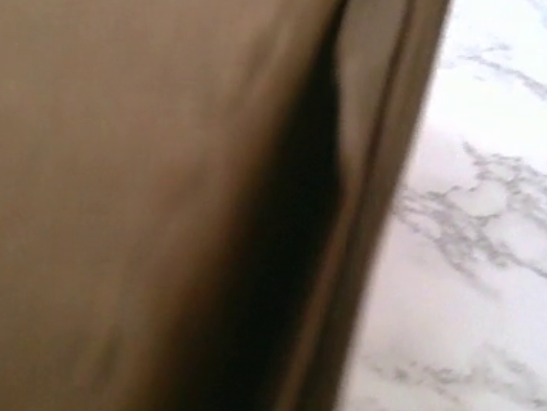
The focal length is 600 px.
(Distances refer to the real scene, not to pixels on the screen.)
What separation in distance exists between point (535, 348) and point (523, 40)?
0.525ft

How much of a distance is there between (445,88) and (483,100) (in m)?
0.017

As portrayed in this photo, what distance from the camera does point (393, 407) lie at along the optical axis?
17.8 cm

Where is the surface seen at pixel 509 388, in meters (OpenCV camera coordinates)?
(0.074, 0.058, 0.186)

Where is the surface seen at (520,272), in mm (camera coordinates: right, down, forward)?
(87, 24, 212)

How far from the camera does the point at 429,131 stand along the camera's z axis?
9.75 inches

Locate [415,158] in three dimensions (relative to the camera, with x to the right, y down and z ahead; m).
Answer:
(0.056, -0.018, 0.238)

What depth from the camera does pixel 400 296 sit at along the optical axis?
20.1cm

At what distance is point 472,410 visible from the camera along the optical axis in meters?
0.180

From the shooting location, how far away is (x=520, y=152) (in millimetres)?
247

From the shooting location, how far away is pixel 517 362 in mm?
191

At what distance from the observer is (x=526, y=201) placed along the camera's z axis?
0.232m

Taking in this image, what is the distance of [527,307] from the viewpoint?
0.204 meters

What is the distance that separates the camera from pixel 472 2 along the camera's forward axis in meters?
0.303
